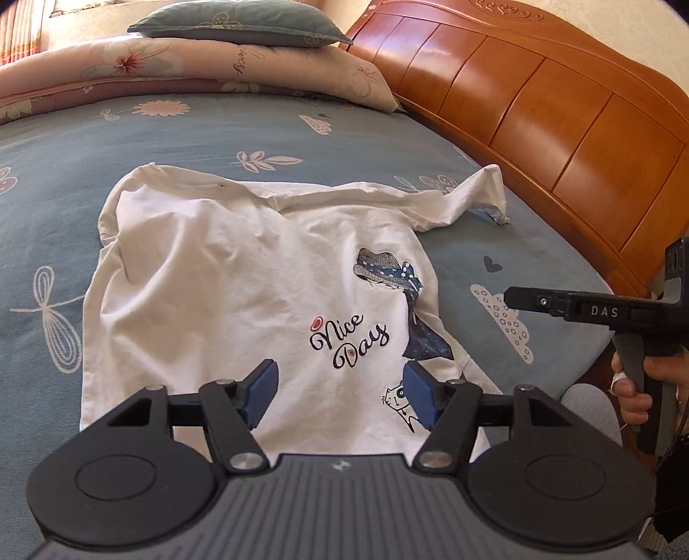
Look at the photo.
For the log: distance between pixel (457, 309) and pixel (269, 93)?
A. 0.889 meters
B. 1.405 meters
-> A. 0.889 meters
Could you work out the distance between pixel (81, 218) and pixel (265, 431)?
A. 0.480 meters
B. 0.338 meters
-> B. 0.338 meters
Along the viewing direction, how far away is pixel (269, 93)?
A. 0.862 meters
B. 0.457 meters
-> A. 0.862 meters
